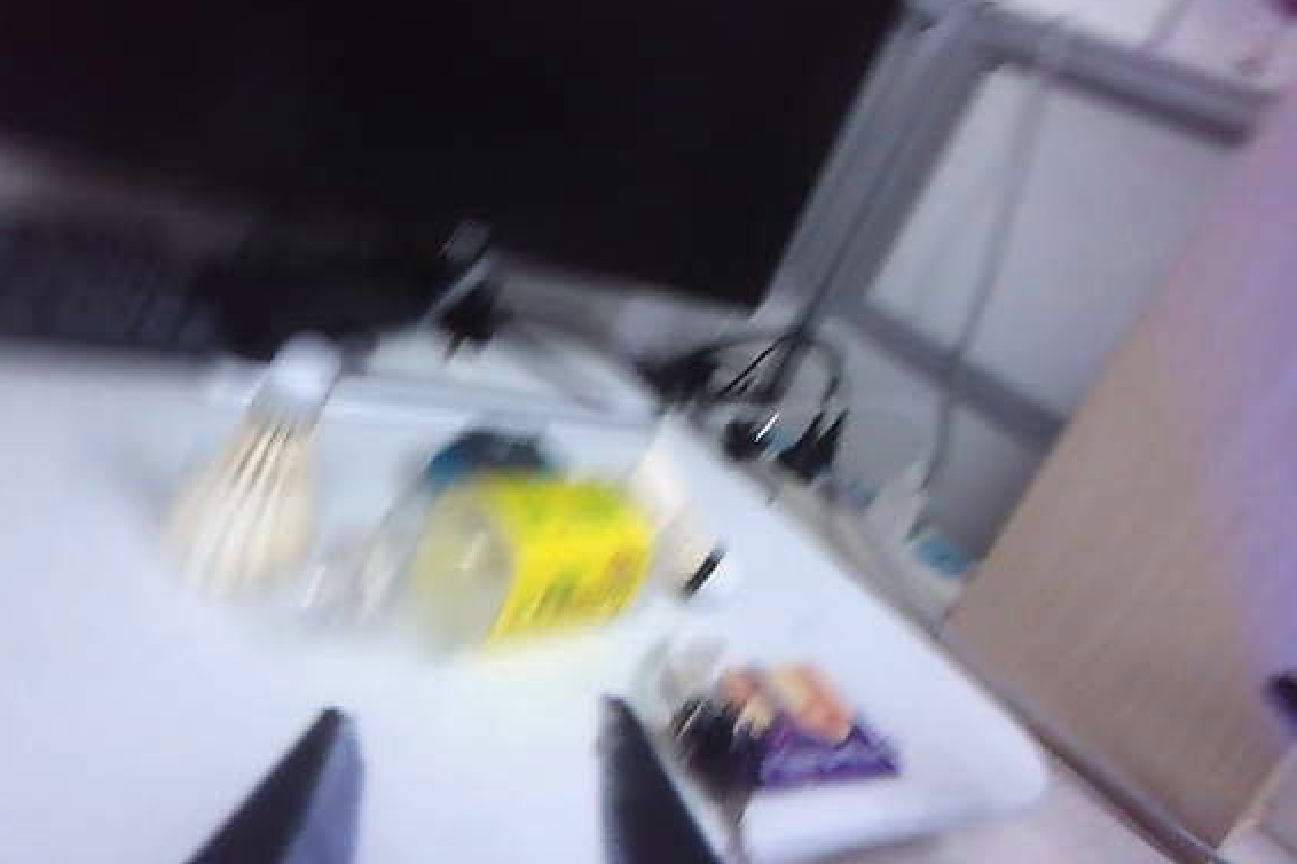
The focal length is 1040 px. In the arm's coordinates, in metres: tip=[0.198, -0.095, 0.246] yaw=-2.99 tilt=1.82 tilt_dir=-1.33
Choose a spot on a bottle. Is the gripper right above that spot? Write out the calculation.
Bottle: pixel (519, 555)
Going straight down, the gripper lands: below the image
Error right in the image ≈ 0.032 m
Error up in the image ≈ 0.291 m
Image right, in the arm's axes = (cos(yaw), sin(yaw)) = (cos(-2.99), sin(-2.99)) = (-0.989, -0.151)
Image up, in the arm's axes = (-sin(yaw), cos(yaw)) = (0.151, -0.989)
Move = error right · image right + error up · image up = 0.032 · (-0.989, -0.151) + 0.291 · (0.151, -0.989) = (0.012, -0.293) m
New position = tip + move = (0.198, -0.095) + (0.012, -0.293) = (0.210, -0.388) m
Length of the move = √(0.012² + (-0.293)²) = 0.293 m
Lined up (within 0.02 m)? 0.293 ≥ 0.02, so no
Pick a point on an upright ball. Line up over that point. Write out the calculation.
Upright ball: pixel (255, 487)
Going straight down, the gripper lands: below the image
Error right in the image ≈ -0.073 m
Error up in the image ≈ 0.294 m
Image right, in the arm's axes = (cos(yaw), sin(yaw)) = (cos(-2.99), sin(-2.99)) = (-0.989, -0.151)
Image up, in the arm's axes = (-sin(yaw), cos(yaw)) = (0.151, -0.989)
Move = error right · image right + error up · image up = -0.073 · (-0.989, -0.151) + 0.294 · (0.151, -0.989) = (0.117, -0.280) m
New position = tip + move = (0.198, -0.095) + (0.117, -0.280) = (0.315, -0.375) m
Length of the move = √(0.117² + (-0.280)²) = 0.303 m
Lined up to begin with (within 0.02 m)? 0.303 ≥ 0.02, so no
